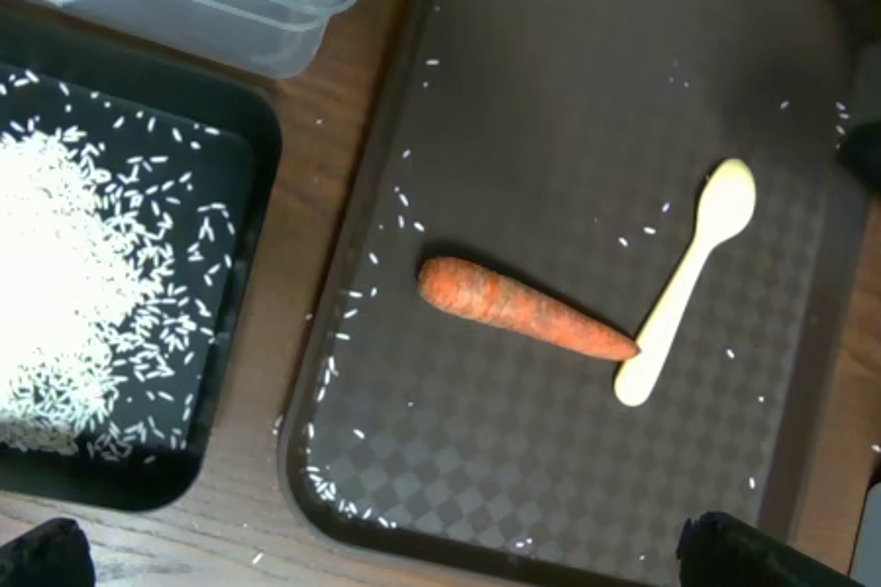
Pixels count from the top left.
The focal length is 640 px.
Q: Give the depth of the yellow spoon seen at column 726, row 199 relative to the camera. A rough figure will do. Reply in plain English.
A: 0.37 m.
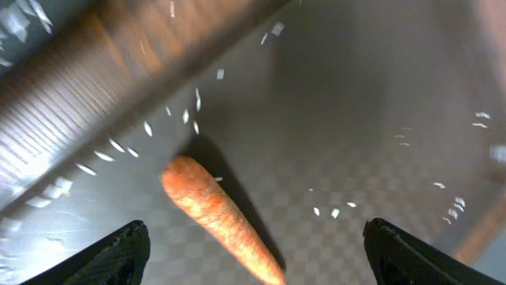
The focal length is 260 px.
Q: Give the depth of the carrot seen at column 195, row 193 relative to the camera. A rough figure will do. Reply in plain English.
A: 0.15 m.
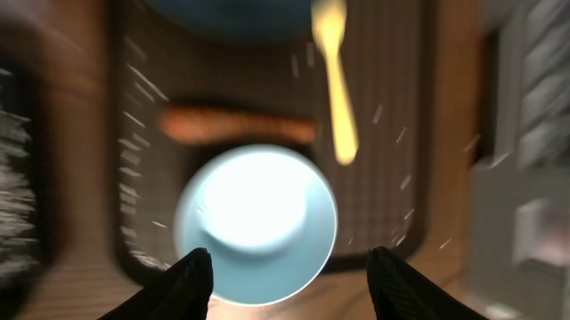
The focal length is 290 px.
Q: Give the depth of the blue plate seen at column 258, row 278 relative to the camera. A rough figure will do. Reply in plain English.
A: 0.25 m.
